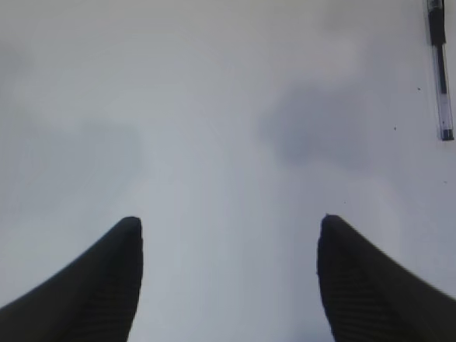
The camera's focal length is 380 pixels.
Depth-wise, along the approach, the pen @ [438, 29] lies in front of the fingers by 24 centimeters.
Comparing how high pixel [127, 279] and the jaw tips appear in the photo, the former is lower.
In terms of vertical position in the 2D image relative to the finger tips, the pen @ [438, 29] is further up.
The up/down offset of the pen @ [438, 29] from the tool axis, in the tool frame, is 4 centimeters up.
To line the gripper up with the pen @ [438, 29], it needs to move 18 centimeters right.
